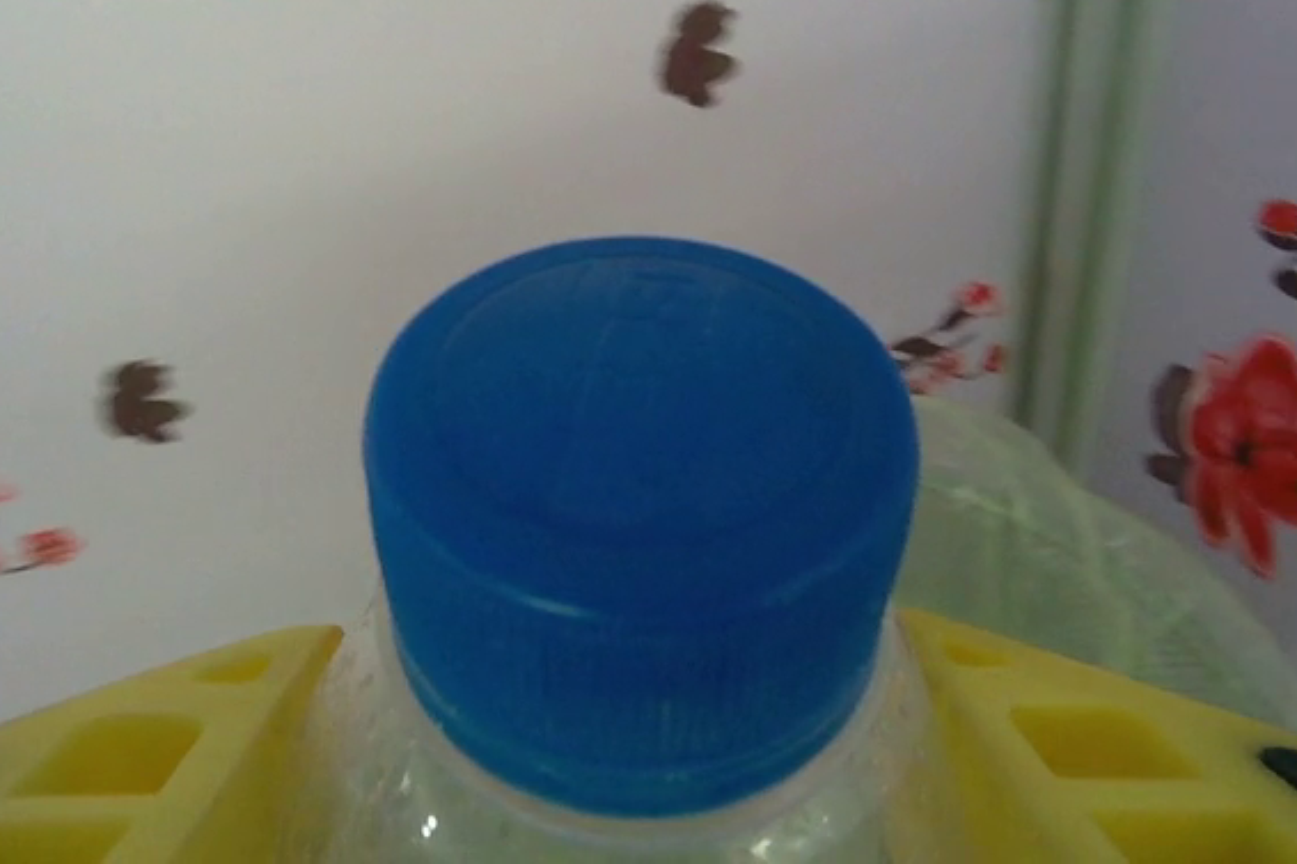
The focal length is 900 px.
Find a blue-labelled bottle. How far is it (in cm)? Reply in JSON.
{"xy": [629, 652], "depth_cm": 5.7}
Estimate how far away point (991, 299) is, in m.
0.456
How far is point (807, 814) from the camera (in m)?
0.071
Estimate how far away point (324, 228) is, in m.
0.352
